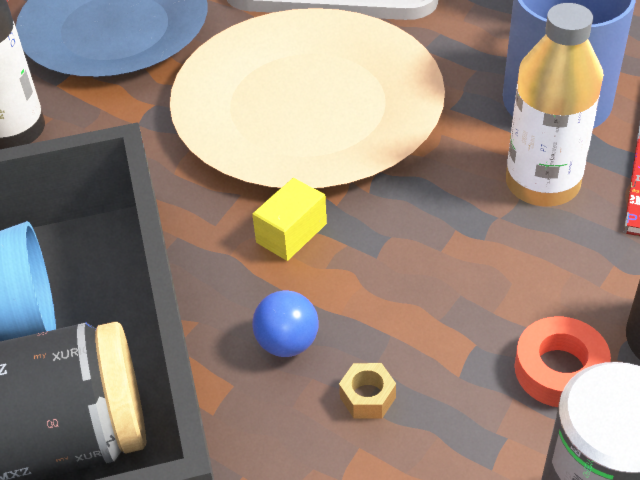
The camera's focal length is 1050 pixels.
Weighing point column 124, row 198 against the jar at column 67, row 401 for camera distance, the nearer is the jar at column 67, row 401.
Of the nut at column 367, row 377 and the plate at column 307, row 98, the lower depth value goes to the nut.
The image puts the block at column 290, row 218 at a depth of 0.757 m.
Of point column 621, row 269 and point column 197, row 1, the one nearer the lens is point column 621, row 269.
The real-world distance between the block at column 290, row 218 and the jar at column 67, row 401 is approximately 0.225 m.
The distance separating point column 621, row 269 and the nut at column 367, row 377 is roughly 0.209 m.
